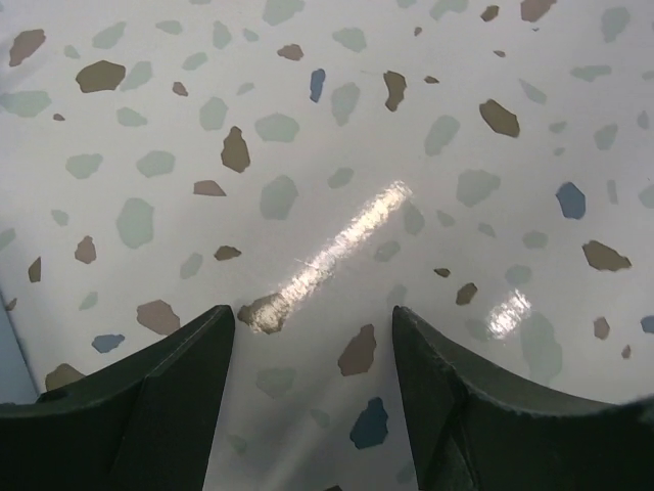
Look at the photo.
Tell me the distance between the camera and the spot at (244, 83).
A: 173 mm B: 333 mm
A: 173 mm
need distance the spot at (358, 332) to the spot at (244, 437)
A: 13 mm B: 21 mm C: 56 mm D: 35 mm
C: 56 mm
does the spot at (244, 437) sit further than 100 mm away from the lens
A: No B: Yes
B: Yes
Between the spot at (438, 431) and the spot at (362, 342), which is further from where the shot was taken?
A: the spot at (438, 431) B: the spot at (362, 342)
B: the spot at (362, 342)
